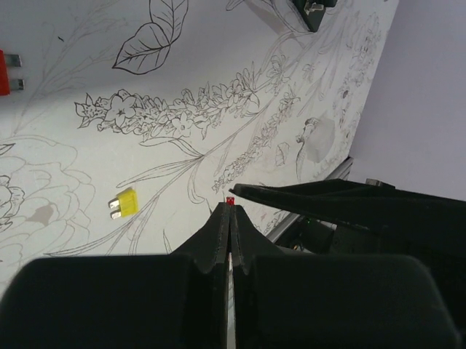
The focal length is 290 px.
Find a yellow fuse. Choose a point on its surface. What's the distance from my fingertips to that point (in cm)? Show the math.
Where the fingertips would meet: pixel (221, 209), depth ≈ 15.0 cm
Yellow fuse: pixel (125, 201), depth ≈ 19.7 cm
Ahead = object depth - fingertip depth = 19.7 - 15.0 = 4.7 cm
Right of the fingertips ≈ -6.9 cm
Down from the fingertips ≈ 0.0 cm
Distance = sqrt(ahead^2 + right^2 + down^2) = sqrt(4.7^2 + (-6.9)^2 + 0.0^2) = 8.3 cm
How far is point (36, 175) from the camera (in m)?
0.146
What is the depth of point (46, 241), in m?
0.164
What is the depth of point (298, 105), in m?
0.365
